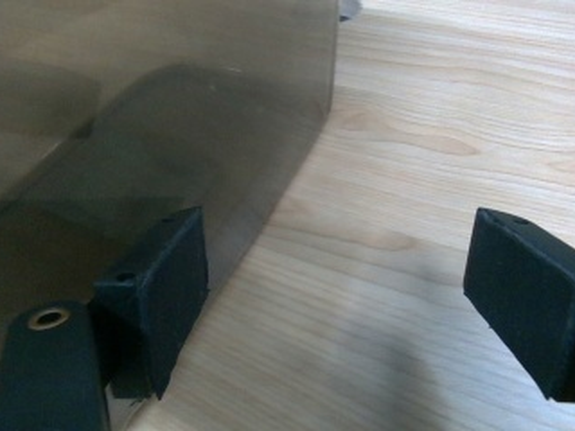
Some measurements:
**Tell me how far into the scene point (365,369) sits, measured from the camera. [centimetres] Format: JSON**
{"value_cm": 12}

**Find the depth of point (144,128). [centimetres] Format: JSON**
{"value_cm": 9}

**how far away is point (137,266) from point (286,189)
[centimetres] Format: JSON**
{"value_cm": 11}

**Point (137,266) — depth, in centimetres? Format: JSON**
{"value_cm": 7}

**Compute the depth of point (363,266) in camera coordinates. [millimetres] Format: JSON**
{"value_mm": 144}

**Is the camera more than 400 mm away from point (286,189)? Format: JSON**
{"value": false}

